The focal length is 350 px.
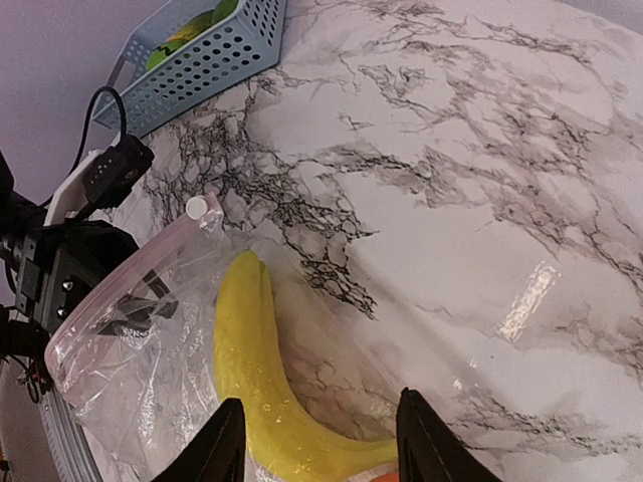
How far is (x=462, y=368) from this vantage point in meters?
0.18

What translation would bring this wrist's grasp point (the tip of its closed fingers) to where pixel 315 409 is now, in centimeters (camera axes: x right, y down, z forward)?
(0.1, 6.2, 11.9)

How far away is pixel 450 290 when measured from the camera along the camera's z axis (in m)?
0.20

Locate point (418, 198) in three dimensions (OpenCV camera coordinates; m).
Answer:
(0.071, -0.027, 0.225)

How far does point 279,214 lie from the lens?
0.28 meters

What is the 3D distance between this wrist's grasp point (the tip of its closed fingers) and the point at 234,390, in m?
0.09

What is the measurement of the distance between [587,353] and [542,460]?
0.07 m

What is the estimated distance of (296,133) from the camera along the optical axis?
29.9 cm

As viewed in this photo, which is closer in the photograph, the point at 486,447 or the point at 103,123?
the point at 486,447

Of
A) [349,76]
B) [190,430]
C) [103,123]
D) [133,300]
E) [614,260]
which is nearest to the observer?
[614,260]

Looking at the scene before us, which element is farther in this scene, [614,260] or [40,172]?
[40,172]

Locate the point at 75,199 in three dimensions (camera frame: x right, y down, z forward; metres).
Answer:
(-0.178, -0.029, 0.217)

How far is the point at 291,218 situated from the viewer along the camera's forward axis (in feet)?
0.89

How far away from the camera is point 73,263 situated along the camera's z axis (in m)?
0.18

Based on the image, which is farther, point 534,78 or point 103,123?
point 103,123

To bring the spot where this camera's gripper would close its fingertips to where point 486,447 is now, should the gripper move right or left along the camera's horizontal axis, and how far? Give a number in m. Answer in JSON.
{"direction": "right", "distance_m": 0.097}

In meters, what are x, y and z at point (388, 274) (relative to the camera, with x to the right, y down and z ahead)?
(0.048, 0.023, 0.219)

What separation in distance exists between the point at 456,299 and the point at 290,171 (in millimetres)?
170

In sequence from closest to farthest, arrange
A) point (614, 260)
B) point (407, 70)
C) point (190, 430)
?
point (614, 260) < point (190, 430) < point (407, 70)

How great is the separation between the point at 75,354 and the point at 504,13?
42.5 cm

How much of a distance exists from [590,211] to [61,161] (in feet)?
2.46

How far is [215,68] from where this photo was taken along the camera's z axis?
0.34m

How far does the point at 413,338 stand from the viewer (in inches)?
7.80

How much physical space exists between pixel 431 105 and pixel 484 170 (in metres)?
0.07

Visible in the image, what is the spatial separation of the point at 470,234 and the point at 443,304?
0.05 meters

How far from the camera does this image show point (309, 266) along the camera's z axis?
250 mm

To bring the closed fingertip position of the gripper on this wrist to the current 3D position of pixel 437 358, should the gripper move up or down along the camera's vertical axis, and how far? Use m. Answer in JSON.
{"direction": "down", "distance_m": 0.019}
